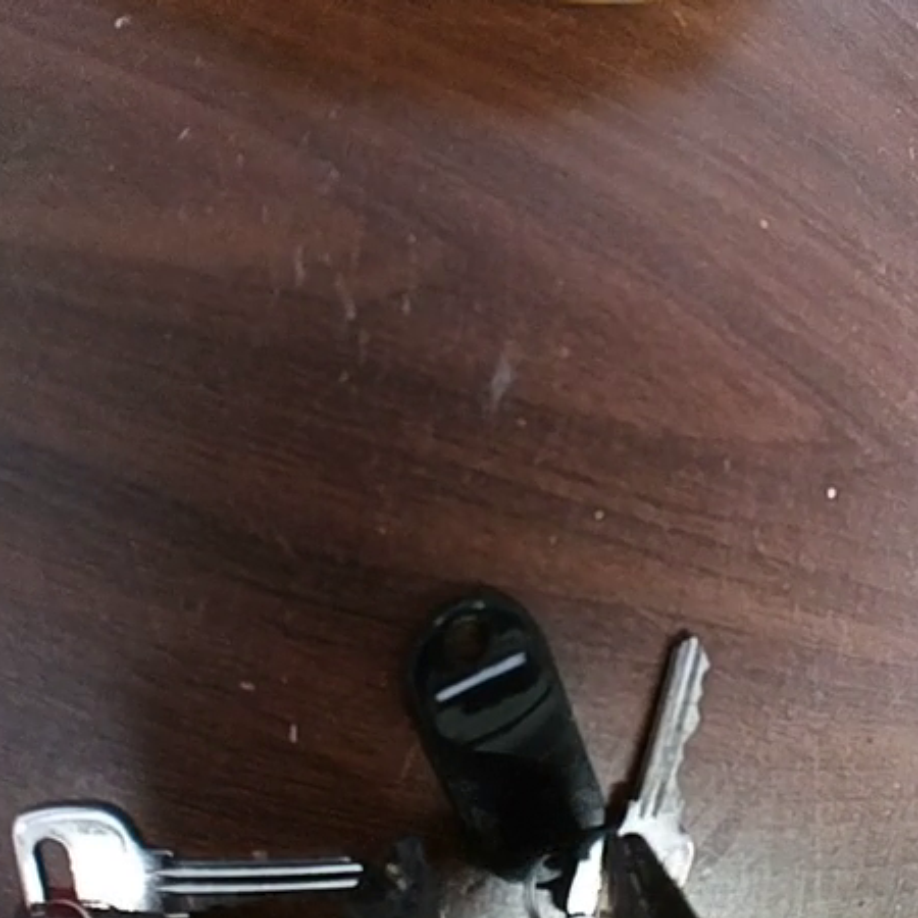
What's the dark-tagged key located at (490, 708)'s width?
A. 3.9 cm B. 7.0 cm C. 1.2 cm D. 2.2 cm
D.
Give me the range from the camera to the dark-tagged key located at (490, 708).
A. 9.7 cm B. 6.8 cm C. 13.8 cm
A.
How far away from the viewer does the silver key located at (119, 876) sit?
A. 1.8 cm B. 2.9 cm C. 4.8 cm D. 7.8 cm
D.
